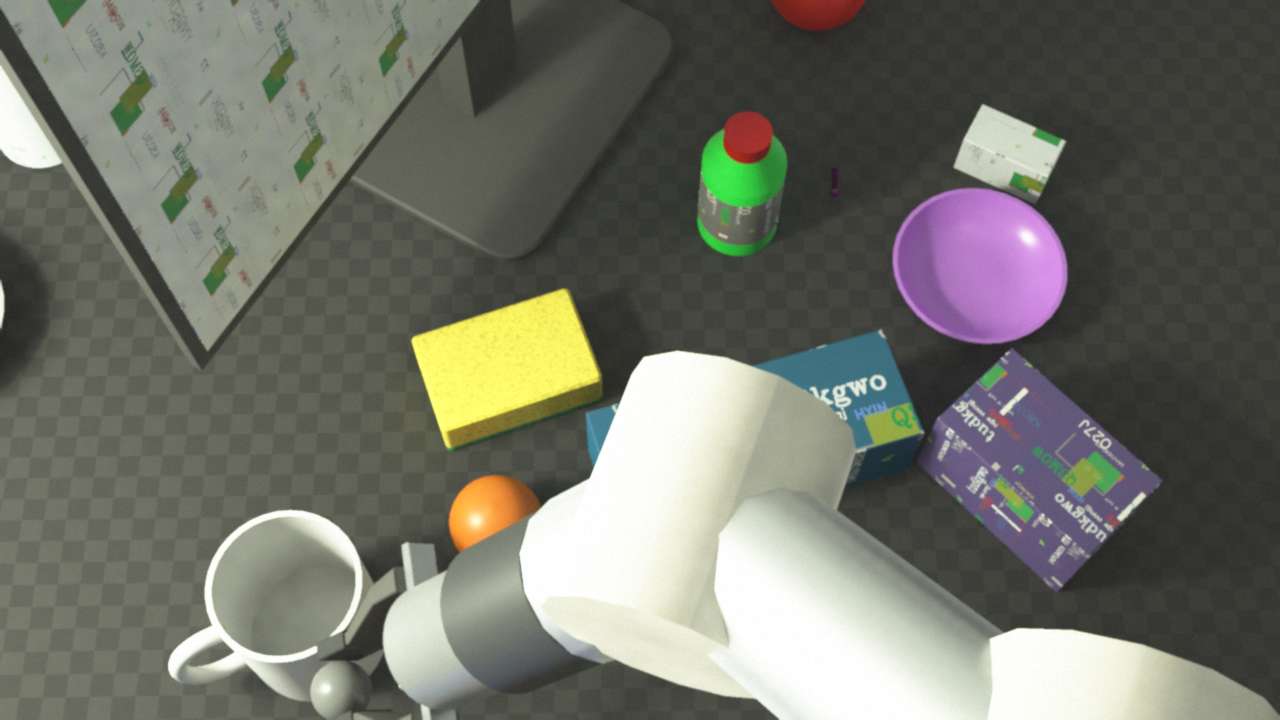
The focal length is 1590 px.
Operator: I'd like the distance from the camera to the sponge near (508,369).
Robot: Somewhere near 39.1 in.
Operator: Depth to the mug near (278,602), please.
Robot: About 38.2 in from the camera.
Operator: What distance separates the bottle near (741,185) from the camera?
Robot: The bottle near (741,185) sits about 39.2 in away.
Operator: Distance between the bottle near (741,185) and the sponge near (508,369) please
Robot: Somewhere around 7.3 in.
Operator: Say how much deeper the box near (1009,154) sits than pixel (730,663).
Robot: Roughly 19.0 in farther from the camera.
